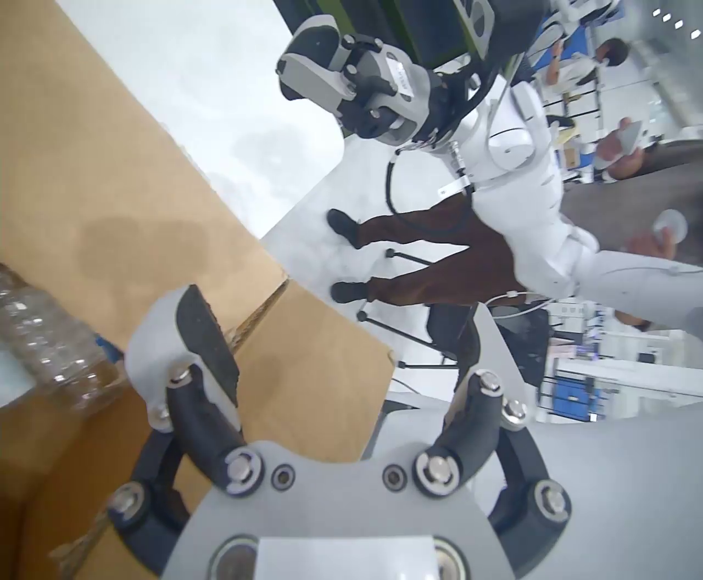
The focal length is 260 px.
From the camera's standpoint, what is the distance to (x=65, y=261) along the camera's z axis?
0.463 feet

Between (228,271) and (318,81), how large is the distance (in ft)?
0.500

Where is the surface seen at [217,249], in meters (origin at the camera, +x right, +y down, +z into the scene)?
(-0.092, -0.032, 0.192)

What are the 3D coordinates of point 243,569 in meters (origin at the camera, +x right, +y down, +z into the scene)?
(-0.019, 0.053, 0.046)

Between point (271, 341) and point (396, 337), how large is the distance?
1.582 metres

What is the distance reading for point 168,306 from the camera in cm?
8.9

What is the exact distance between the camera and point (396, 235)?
1146 mm

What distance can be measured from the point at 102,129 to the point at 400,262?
5.267 ft

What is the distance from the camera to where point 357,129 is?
8.14 inches

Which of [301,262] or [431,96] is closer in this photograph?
[431,96]

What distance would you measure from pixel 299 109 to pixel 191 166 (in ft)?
1.072

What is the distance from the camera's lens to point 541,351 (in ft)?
4.245

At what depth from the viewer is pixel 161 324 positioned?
82 millimetres

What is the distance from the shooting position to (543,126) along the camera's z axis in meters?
0.261

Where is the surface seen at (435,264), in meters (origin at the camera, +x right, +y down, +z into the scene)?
(0.362, -0.110, 1.020)

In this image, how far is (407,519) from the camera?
0.165 feet

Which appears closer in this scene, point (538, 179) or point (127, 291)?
point (127, 291)

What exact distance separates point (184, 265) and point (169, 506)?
0.499 ft

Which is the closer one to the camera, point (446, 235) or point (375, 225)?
point (446, 235)

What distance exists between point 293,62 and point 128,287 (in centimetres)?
18.7

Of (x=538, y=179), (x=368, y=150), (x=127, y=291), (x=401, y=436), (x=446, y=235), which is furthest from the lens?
(x=368, y=150)

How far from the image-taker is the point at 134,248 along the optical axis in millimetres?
162

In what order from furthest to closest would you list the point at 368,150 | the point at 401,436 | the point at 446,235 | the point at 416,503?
the point at 368,150, the point at 446,235, the point at 401,436, the point at 416,503
